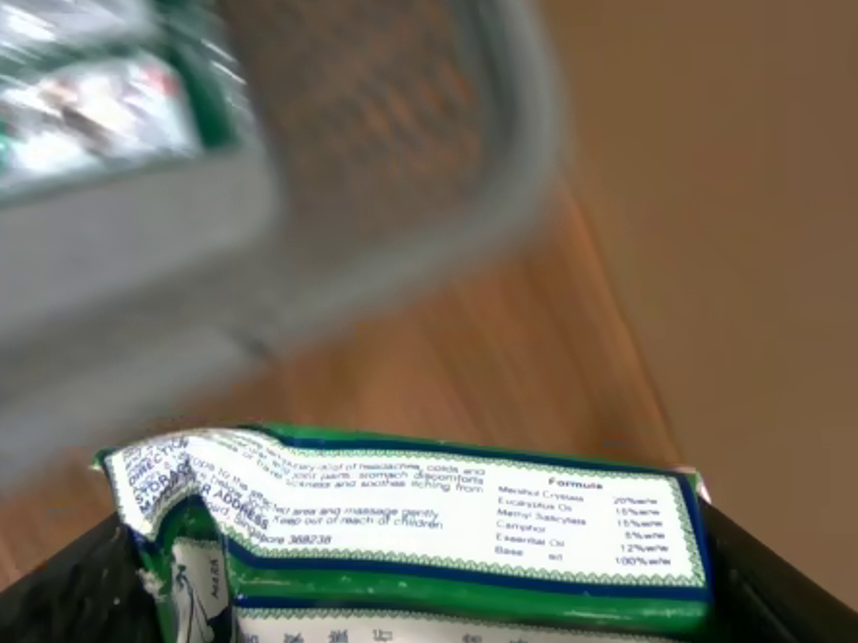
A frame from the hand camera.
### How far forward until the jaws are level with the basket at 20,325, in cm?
Only counting the approach direction, the basket at 20,325 is forward of the fingertip plane by 25.9 centimetres.

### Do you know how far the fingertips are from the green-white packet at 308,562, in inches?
From the end effector fingertips to the green-white packet at 308,562 it is 1.1 inches.

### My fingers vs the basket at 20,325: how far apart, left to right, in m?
To line the gripper up with the basket at 20,325, it needs to move 0.241 metres to the left.

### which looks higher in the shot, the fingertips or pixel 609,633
In the shot, the fingertips appear higher than pixel 609,633.

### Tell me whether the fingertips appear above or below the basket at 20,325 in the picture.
The fingertips appear below the basket at 20,325 in the picture.

